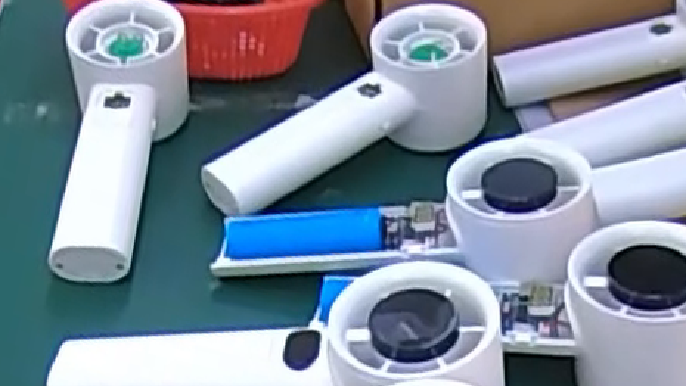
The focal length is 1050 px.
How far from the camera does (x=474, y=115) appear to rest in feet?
1.74

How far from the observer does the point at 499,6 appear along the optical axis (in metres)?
0.58

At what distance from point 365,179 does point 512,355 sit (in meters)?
0.16

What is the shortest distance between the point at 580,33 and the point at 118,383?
12.84 inches

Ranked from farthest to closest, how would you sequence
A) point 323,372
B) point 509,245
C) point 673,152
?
point 673,152 → point 509,245 → point 323,372

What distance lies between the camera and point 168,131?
53.3cm

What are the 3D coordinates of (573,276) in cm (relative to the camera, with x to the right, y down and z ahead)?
(8.3, 3.0, 38.2)

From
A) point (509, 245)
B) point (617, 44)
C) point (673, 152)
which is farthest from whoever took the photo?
point (617, 44)

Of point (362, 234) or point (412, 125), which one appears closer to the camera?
point (362, 234)

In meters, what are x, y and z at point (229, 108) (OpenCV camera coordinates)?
(-0.062, -0.046, 0.566)

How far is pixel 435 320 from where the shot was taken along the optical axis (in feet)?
1.17

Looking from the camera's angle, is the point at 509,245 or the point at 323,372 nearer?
the point at 323,372

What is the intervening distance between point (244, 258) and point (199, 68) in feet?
0.57

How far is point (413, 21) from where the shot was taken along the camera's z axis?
0.54 m

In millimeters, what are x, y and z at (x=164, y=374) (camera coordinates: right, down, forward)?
(-64, 65, 377)

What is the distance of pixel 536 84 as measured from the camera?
22.52 inches

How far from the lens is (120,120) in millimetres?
497

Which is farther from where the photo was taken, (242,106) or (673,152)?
(242,106)

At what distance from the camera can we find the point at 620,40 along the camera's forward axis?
566mm

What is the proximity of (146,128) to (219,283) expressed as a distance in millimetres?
94

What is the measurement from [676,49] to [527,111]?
0.281 feet

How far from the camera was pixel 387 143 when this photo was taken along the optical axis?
53.3 centimetres

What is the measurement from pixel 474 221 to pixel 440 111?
0.387 ft
